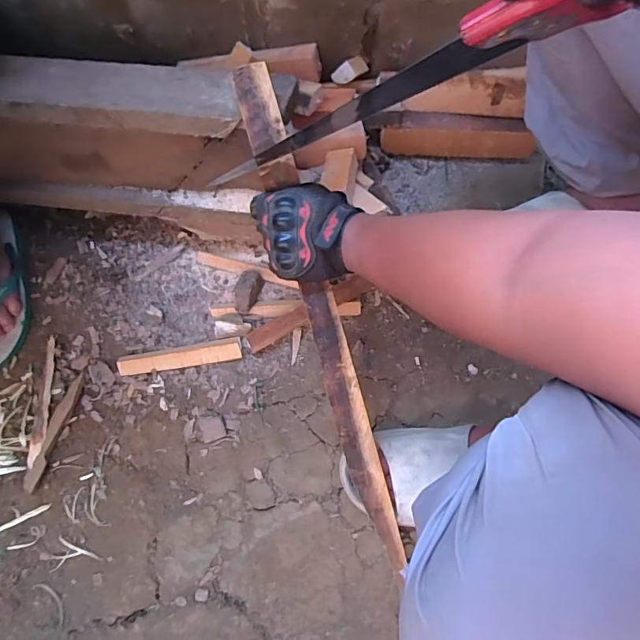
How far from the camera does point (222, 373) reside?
0.66 metres

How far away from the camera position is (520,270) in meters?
0.24

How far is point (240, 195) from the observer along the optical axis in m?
0.63

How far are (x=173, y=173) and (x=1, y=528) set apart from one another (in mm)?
534

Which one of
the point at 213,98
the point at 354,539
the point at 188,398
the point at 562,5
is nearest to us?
the point at 562,5

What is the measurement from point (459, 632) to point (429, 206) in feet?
2.19

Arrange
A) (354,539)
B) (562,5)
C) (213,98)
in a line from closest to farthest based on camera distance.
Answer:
(562,5)
(213,98)
(354,539)

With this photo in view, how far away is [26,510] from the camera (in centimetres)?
62.0

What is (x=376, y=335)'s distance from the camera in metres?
0.67

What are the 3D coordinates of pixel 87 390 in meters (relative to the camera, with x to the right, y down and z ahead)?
(-0.338, 0.103, 0.661)

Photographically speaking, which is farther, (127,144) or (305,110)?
(305,110)

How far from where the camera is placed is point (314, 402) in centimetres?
65.1

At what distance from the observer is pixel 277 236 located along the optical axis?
48.7cm

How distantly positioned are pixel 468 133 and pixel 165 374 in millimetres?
583

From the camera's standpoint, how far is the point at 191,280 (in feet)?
2.34

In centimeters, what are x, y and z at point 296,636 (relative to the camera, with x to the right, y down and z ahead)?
(-2.9, 39.7, 56.9)

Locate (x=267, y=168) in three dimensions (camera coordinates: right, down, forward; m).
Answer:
(-0.060, -0.172, 0.515)

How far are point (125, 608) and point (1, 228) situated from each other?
1.928 feet

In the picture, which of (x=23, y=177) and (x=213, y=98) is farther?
(x=23, y=177)

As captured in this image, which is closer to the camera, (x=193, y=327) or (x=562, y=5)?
(x=562, y=5)

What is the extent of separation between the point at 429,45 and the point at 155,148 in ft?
1.43

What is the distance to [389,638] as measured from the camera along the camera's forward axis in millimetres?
563

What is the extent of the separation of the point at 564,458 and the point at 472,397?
0.48 meters
